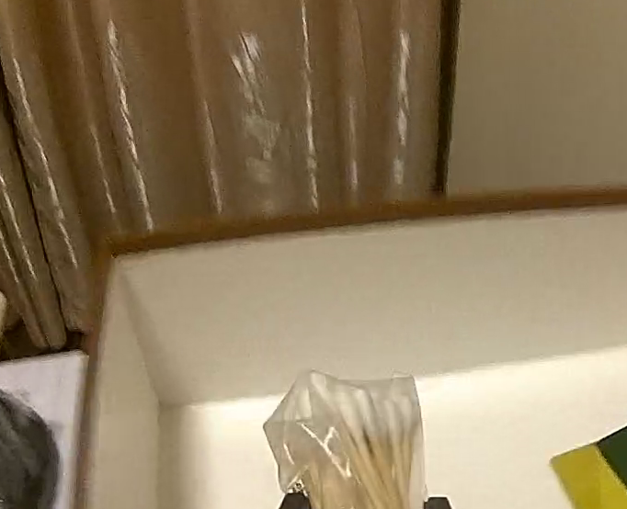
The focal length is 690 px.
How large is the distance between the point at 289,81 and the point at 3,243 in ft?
2.121

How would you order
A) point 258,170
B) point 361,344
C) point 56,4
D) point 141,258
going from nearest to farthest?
point 141,258 < point 361,344 < point 56,4 < point 258,170

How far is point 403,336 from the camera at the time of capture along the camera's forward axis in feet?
1.127

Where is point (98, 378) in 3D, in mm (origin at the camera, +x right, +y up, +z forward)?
(-79, -43, 238)

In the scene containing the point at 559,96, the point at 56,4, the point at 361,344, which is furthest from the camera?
the point at 56,4

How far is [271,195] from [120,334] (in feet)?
3.708

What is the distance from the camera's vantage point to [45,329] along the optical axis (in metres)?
1.405

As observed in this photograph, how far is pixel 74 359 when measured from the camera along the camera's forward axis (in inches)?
15.36

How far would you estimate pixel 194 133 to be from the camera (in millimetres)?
1307

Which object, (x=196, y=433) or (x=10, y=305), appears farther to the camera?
(x=10, y=305)

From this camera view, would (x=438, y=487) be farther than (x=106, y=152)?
No

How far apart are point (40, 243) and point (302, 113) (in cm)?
57.7

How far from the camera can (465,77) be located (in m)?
1.179

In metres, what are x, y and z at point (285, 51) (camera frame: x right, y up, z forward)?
(-0.054, 0.369, 1.208)

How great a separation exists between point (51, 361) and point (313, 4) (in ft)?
3.050

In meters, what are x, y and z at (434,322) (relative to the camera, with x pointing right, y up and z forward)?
(0.061, -0.033, 0.340)

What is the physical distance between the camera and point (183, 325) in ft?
1.055

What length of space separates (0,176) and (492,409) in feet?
3.595

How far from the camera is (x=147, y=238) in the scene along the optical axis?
11.45 inches

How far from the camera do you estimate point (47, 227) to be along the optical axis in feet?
4.236

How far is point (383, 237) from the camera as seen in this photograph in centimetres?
30.2

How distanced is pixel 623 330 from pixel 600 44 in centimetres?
49.5

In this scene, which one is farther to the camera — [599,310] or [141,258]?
[599,310]
